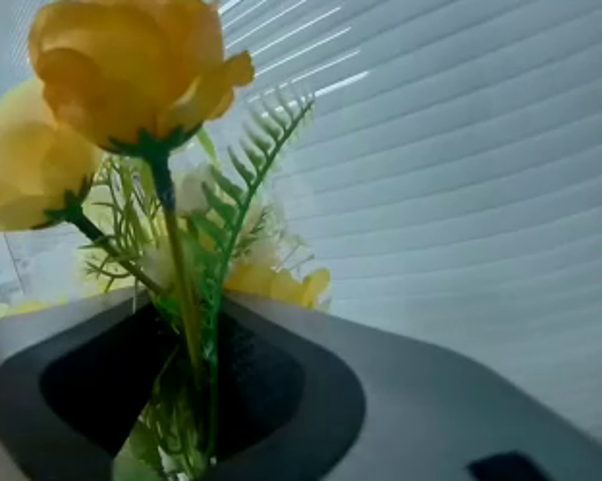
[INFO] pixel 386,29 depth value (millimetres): 200
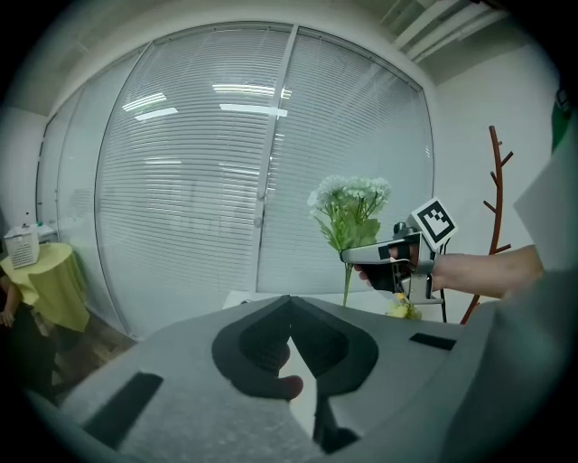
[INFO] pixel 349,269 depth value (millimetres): 215
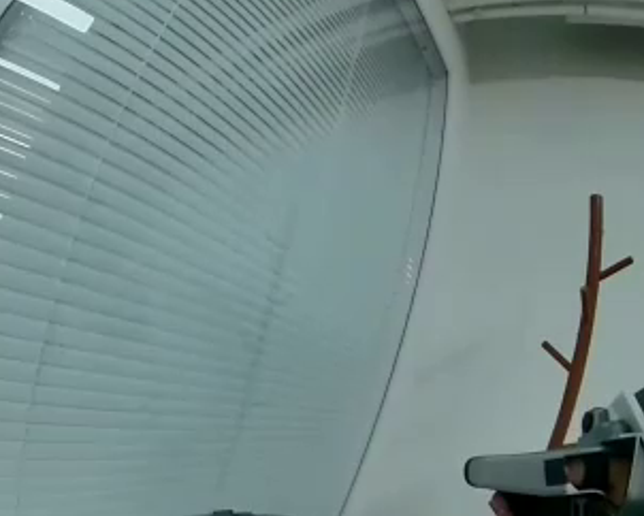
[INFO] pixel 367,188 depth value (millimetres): 780
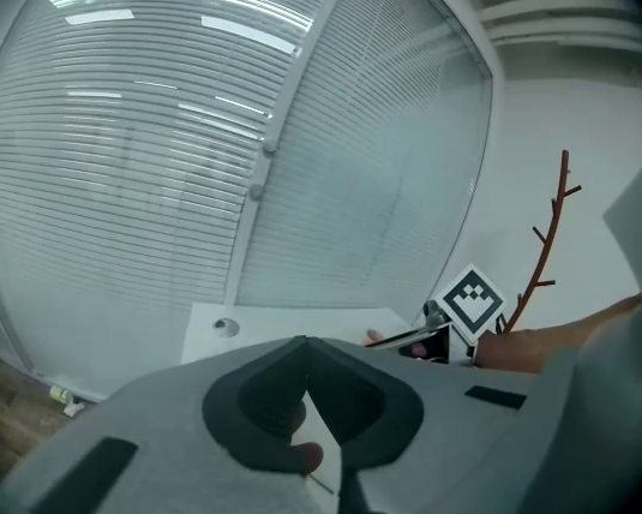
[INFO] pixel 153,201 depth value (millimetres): 304
